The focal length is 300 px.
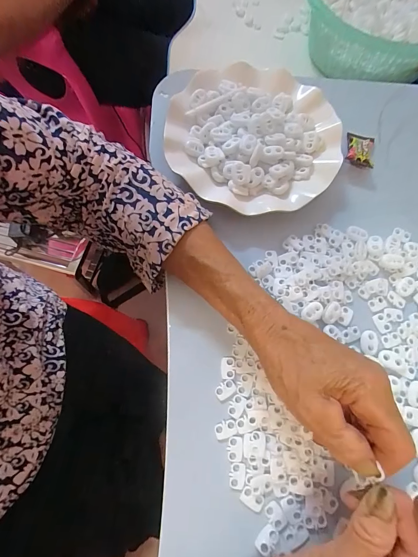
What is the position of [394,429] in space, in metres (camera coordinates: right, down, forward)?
(0.110, 0.090, 0.178)

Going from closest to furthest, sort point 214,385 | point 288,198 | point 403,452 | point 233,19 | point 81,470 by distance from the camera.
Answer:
point 403,452, point 214,385, point 288,198, point 81,470, point 233,19

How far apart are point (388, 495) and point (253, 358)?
0.125 m

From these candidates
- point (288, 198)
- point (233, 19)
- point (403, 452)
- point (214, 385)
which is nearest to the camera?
point (403, 452)

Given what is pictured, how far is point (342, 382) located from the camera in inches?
7.33

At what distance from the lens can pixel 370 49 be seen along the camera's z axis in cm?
39.8

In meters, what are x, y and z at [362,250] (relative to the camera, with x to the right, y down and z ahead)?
(0.156, -0.029, 0.305)

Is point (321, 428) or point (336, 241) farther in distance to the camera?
point (336, 241)

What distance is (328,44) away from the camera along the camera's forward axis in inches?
17.25

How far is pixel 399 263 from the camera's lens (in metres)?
0.299

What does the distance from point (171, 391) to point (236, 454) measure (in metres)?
0.072

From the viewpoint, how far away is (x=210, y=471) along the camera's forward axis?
237 millimetres

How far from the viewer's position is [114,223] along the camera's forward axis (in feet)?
0.862

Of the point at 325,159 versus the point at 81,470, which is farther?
the point at 81,470

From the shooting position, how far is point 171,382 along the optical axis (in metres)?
0.256

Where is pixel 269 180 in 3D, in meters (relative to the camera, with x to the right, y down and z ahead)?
(0.060, -0.098, 0.303)

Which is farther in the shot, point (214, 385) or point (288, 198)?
point (288, 198)

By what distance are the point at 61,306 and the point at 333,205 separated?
0.363 m

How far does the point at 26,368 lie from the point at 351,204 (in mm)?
394

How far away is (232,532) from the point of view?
225 mm

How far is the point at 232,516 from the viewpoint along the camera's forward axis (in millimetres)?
229

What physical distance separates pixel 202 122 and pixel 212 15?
460mm

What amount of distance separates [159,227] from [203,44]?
0.634 metres
